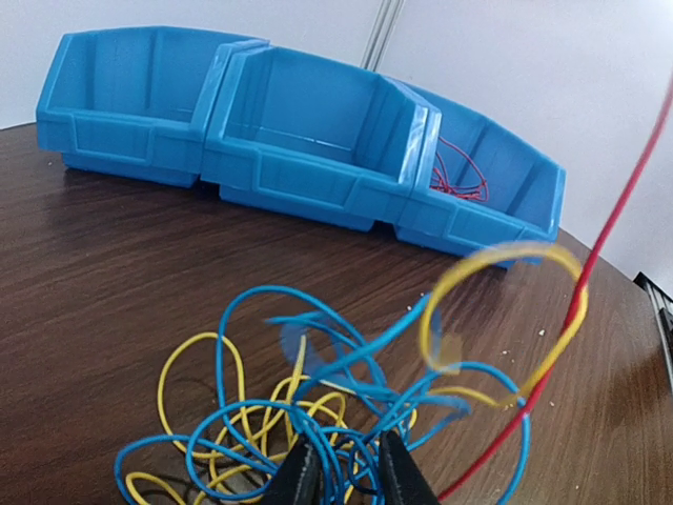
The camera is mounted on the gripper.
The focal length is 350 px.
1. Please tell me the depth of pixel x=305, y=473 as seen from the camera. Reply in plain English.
The distance between the lens and pixel x=305, y=473 is 2.8 inches.
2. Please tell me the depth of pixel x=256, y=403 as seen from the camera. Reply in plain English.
The distance between the lens and pixel x=256, y=403 is 4.9 inches.
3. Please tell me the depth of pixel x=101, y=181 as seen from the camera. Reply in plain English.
The distance between the lens and pixel x=101, y=181 is 9.4 inches.
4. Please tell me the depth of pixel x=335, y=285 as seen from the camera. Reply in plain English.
The distance between the lens and pixel x=335, y=285 is 9.0 inches.
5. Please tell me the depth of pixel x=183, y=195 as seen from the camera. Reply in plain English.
The distance between the lens and pixel x=183, y=195 is 10.2 inches.
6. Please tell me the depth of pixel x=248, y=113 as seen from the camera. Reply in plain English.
The distance between the lens and pixel x=248, y=113 is 12.0 inches.
